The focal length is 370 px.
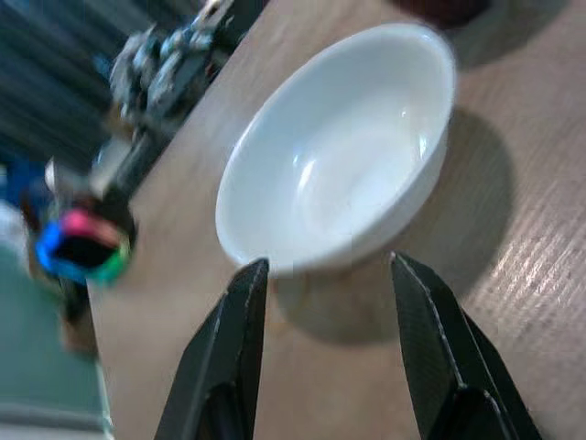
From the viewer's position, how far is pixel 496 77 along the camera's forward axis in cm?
19.9

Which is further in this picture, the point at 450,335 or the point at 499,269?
the point at 499,269

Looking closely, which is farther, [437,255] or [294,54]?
[294,54]

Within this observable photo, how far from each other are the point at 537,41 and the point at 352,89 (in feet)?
0.325

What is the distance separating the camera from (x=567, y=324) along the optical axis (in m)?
0.127

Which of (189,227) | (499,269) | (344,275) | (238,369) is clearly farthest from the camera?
(189,227)

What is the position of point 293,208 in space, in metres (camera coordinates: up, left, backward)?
(0.007, 0.002, -0.244)

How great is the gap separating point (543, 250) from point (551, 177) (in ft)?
0.111

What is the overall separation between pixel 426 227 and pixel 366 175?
5.0 centimetres

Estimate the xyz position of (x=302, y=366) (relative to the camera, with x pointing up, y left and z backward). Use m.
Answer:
(-0.078, -0.003, -0.195)

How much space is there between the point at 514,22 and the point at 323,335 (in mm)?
203

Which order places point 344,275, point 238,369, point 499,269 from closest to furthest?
1. point 238,369
2. point 499,269
3. point 344,275

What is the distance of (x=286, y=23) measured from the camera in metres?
0.486

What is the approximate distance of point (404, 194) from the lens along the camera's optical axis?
0.152m

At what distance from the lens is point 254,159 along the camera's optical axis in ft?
0.843

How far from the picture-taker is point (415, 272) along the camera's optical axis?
0.091 meters

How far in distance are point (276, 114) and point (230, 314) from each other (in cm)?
20.2

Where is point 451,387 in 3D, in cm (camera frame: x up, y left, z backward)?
(-3.0, -2.7, -6.5)

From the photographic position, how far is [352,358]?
0.178 meters

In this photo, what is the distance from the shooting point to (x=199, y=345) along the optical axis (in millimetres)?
73

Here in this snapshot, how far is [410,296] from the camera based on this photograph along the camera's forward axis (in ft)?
0.297

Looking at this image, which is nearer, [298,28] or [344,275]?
[344,275]

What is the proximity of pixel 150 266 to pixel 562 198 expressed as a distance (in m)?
0.380
